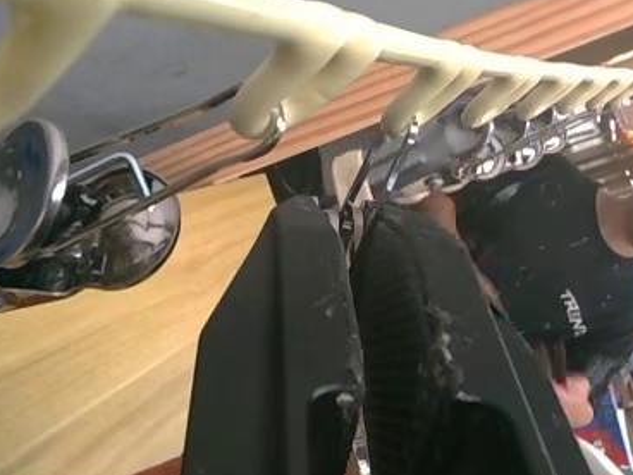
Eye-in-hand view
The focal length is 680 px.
Which one is less deep in the scene, the point at (282, 336) or the point at (95, 470)? the point at (282, 336)
Need depth of the point at (422, 462) from the camera. 6.8 centimeters
Please estimate how far the point at (539, 412) lies from the point at (422, 462). 1.2 centimeters
Is the point at (33, 407) nearer the camera than the point at (300, 320) is? Yes or no? no
Give me the range from the camera to the point at (470, 348). 6.7 centimeters
How much distance separates the camera from the point at (539, 412)? 6.6 centimeters
